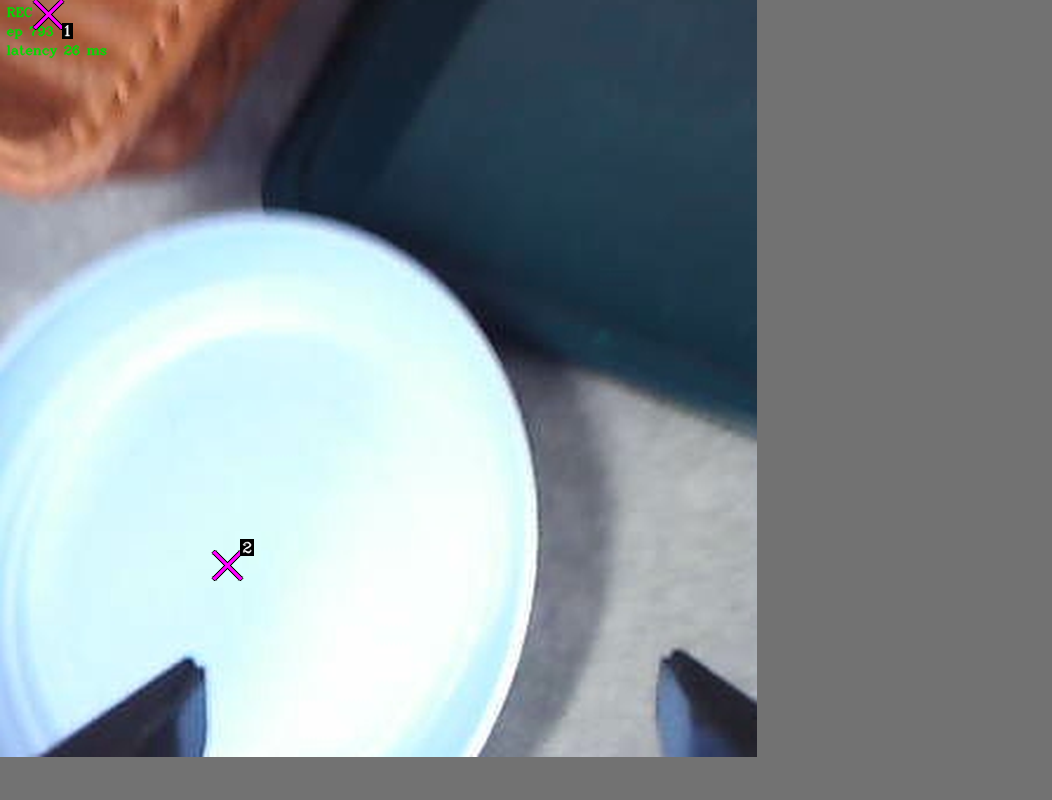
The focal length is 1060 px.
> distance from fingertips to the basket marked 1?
35.4cm
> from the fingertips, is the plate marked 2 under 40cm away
Yep
